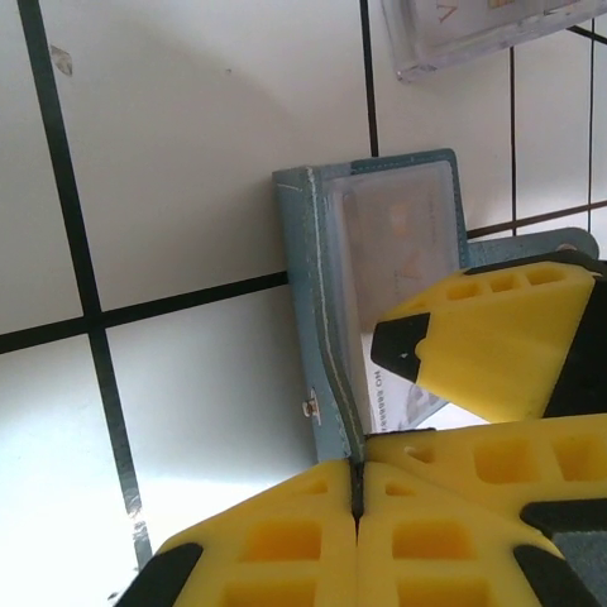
The cards seen at [492, 27] sits 15.3 centimeters from the gripper's fingertips.
